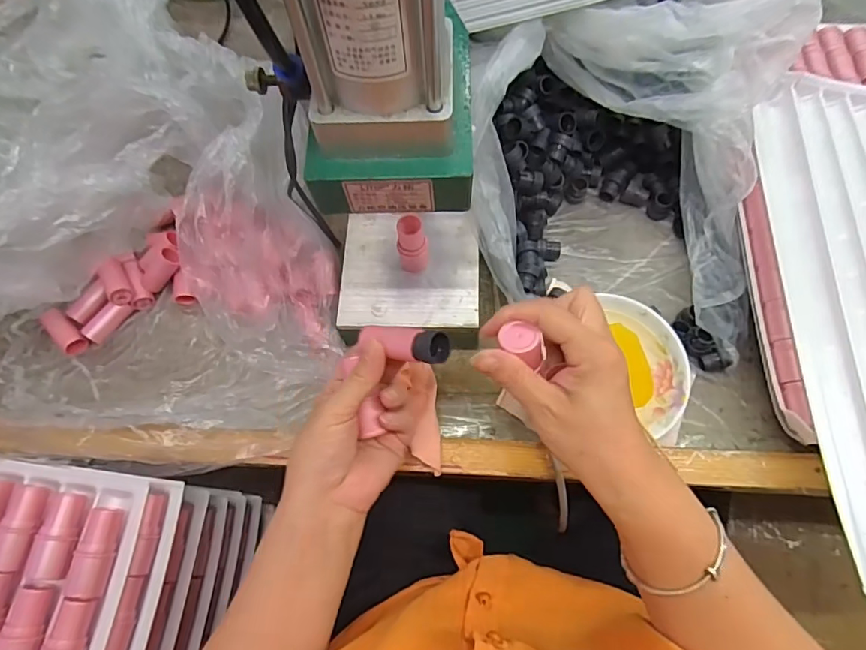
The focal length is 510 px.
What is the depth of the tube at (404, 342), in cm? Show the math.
Edges: (359, 337), (450, 350)
Actual span ~ 5.9 cm
Span in pixels = sqrt((450 - 359)**2 + (350 - 337)**2) = 92 px
Depth = focal length * actual span / span in pixels = 510 * 5.9 / 92 = 32.7 cm
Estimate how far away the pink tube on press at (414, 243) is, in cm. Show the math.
Edges: (412, 213), (413, 273)
Actual span ~ 5.0 cm
Span in pixels = sqrt((413 - 412)**2 + (273 - 213)**2) = 60 px
Depth = focal length * actual span / span in pixels = 510 * 5.0 / 60 = 42.5 cm
